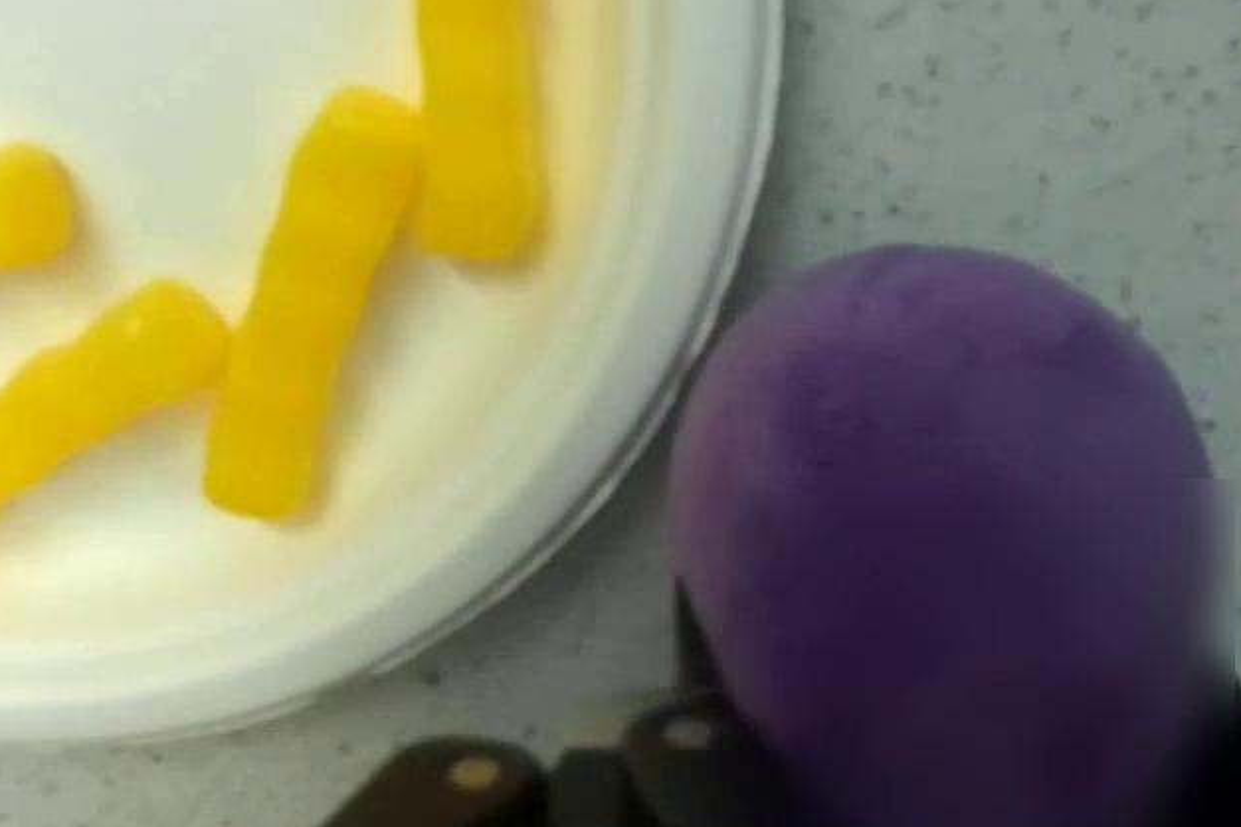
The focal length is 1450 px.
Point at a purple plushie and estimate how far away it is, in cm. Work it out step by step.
Pixel: (943, 481)
Edges: (697, 631), (1223, 603)
Size in the image = sqrt((1223 - 697)^2 + (631 - 603)^2) = 527 px
True size: about 5.3 cm
Depth = focal length * true size / size in the image = 1450 * 5.3 / 527 = 14.6 cm
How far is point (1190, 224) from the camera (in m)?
0.17
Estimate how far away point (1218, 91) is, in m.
0.16
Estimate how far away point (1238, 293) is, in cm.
17.6
